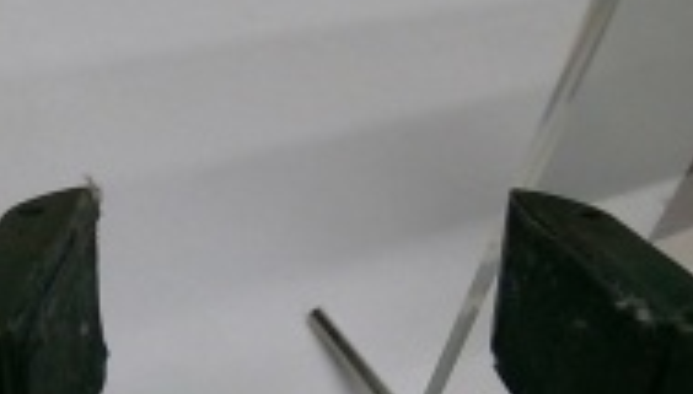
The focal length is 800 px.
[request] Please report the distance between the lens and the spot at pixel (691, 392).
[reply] About 3.1 inches.
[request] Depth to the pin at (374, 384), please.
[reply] About 10.4 inches.
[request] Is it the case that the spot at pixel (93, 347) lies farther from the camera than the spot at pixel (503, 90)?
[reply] No.
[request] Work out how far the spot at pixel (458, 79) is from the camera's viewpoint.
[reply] About 16.8 inches.
